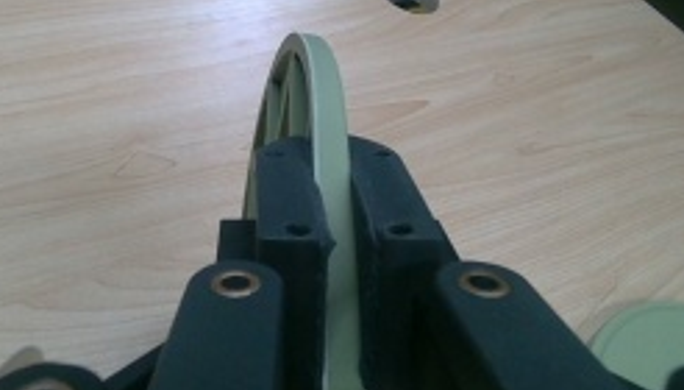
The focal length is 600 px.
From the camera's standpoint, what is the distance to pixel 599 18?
0.531m

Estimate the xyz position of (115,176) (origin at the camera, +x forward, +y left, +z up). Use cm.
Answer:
(27.5, 10.8, 0.8)

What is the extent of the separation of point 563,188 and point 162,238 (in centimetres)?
24.0

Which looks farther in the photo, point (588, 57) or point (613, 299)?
point (588, 57)

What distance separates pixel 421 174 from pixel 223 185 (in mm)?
114

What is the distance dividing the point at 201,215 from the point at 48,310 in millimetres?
80

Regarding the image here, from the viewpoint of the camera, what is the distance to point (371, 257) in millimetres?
82

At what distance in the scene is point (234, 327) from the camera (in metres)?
0.065

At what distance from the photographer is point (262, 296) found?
7.0 centimetres

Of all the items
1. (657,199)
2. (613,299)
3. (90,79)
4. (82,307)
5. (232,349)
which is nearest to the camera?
(232,349)

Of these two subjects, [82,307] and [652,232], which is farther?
[652,232]

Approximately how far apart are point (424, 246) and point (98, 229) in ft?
0.694

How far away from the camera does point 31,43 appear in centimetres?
30.6

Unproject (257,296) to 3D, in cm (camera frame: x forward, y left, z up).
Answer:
(7.0, 1.0, -1.2)

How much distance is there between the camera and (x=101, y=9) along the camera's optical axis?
0.338 meters

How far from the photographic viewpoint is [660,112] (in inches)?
18.35

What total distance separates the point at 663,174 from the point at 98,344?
0.364 meters

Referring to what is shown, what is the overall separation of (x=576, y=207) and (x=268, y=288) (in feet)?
1.088

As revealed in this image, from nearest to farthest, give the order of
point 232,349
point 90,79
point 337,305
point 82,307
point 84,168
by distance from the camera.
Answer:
point 232,349 → point 337,305 → point 82,307 → point 84,168 → point 90,79

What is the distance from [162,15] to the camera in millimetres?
354

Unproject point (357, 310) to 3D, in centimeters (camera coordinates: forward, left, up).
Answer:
(8.6, -0.2, -1.6)

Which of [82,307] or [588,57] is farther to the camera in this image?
[588,57]

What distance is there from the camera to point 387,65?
0.396m
